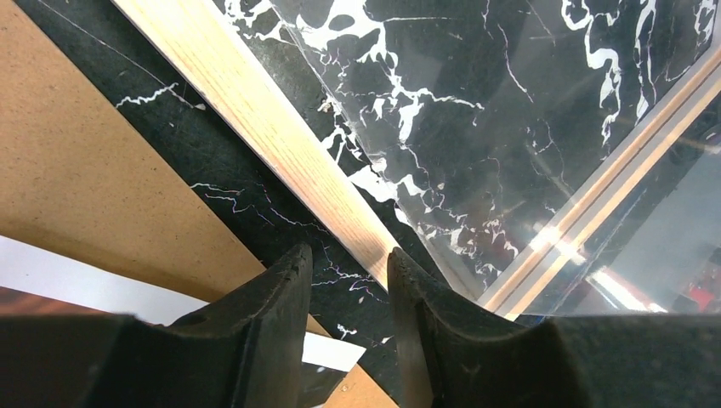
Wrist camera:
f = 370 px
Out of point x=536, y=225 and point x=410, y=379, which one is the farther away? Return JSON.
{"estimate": "point x=536, y=225"}

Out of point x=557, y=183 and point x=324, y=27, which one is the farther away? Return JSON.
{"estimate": "point x=557, y=183"}

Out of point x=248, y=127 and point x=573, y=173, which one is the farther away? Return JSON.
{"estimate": "point x=573, y=173"}

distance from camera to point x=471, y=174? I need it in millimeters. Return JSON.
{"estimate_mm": 197}

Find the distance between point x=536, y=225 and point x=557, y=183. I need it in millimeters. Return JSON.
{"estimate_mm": 32}

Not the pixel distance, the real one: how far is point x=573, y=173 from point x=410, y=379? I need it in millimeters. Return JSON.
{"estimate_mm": 226}

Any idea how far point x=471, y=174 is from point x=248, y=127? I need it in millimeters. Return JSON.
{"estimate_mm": 131}

